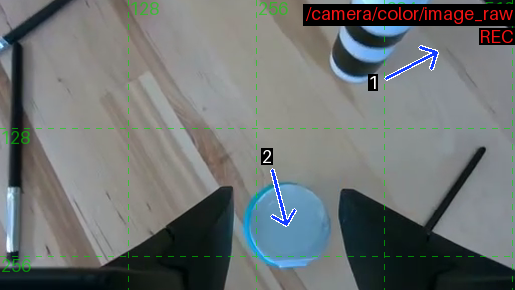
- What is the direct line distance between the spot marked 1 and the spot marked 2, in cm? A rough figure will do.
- 18 cm
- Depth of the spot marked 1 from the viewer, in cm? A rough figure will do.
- 22 cm
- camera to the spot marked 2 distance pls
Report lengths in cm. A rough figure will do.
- 12 cm
